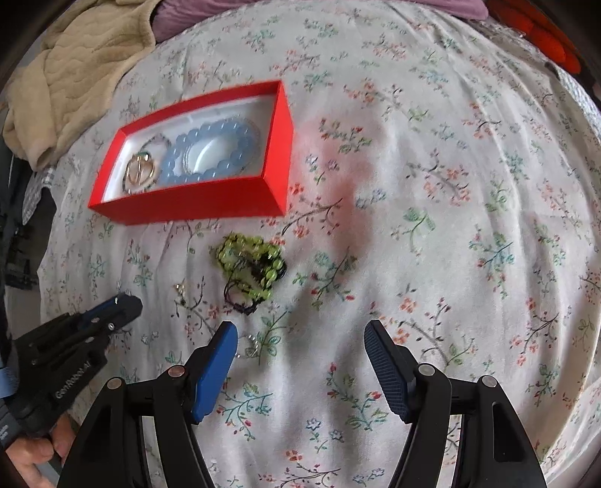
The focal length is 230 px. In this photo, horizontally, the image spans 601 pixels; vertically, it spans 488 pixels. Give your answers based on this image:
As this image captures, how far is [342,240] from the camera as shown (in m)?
0.154

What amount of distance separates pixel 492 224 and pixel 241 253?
19.4 cm

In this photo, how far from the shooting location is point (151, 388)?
59 millimetres

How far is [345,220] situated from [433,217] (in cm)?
6.4

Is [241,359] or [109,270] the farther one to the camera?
[109,270]

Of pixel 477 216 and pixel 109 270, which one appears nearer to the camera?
pixel 477 216

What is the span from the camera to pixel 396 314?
0.131 m

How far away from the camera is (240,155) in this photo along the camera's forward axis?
14.8 centimetres

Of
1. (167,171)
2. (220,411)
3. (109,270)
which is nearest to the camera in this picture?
(220,411)

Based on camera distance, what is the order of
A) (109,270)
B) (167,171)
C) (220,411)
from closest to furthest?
(220,411) → (167,171) → (109,270)

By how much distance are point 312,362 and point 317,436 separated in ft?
0.187

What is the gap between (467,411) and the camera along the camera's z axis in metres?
0.050

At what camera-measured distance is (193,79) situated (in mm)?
226

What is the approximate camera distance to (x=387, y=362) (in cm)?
7.8

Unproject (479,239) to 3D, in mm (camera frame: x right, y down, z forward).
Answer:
(132, -7, 135)

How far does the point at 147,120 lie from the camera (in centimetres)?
16.6

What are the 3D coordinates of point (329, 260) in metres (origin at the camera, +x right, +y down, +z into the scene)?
(0.019, 0.011, 0.152)

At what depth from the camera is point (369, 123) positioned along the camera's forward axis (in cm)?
17.5

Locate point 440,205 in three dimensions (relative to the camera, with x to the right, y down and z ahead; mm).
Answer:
(101, -30, 146)

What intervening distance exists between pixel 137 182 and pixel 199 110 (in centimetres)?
8.2

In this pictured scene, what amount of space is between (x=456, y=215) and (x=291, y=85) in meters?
0.199

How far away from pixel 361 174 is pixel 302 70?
0.523 feet

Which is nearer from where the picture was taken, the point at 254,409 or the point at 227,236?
the point at 254,409
